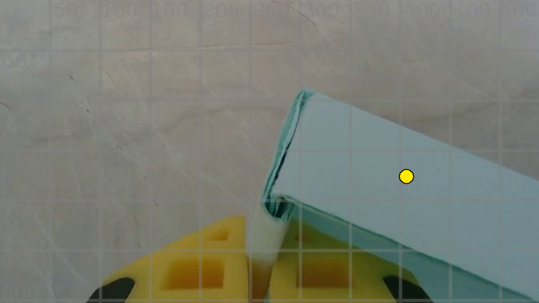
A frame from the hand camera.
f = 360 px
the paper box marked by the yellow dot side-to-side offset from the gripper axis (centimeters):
right by 3.1
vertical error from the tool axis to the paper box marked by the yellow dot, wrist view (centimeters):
up by 2.6
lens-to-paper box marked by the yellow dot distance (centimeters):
7.4
